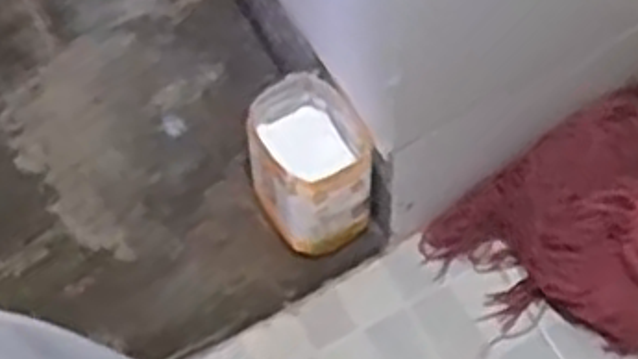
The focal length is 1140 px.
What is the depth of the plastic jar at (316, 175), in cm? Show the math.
Edge pixels: (308, 71), (308, 255)
Physical span ≈ 15.0 cm
Apparent span = 255 - 71 = 184 px
Distance = focal length · physical span / apparent span = 1140 · 15.0 / 184 = 92.9 cm
